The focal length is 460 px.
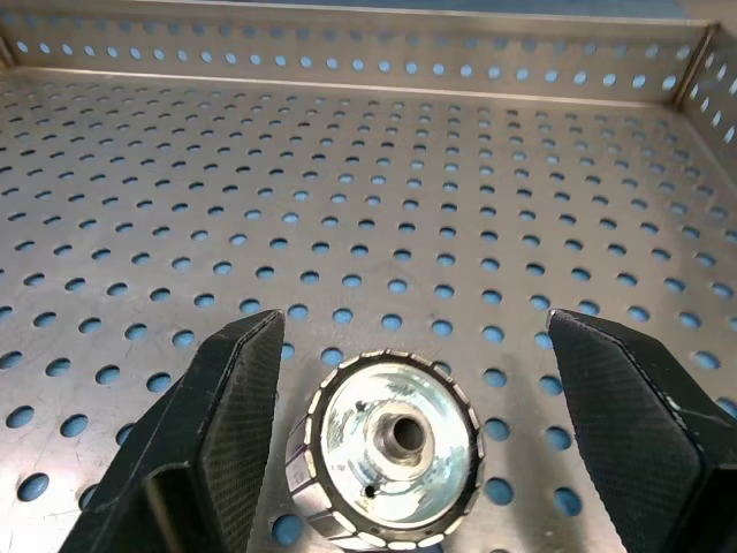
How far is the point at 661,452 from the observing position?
6.5 cm

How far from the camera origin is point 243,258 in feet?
0.558

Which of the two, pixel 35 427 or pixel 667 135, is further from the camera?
pixel 667 135

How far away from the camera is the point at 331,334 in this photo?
146 mm

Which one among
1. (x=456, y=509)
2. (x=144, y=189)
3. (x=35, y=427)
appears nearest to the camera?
(x=456, y=509)

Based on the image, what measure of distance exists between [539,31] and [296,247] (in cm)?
19.5

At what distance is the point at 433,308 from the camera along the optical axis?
155mm

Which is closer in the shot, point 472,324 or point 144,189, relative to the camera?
point 472,324

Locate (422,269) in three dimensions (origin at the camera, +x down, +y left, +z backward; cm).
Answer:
(-0.3, -2.2, -16.7)

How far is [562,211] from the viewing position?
192 millimetres

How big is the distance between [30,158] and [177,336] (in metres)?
0.148

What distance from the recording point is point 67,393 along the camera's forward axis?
130 mm

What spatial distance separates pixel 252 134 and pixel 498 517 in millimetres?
205

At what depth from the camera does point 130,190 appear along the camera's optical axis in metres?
0.200

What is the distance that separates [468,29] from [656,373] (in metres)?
0.245

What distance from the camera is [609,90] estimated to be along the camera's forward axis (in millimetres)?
262

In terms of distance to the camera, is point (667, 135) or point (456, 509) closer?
point (456, 509)

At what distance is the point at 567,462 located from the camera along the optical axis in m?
0.117

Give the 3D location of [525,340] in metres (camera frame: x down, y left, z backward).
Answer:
(0.020, -0.052, -0.145)

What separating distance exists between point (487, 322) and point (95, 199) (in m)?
0.171

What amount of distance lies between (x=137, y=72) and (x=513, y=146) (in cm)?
23.9

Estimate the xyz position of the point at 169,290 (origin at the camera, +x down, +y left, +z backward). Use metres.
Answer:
(0.005, 0.068, -0.160)

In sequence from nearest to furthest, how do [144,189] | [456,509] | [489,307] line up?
[456,509], [489,307], [144,189]
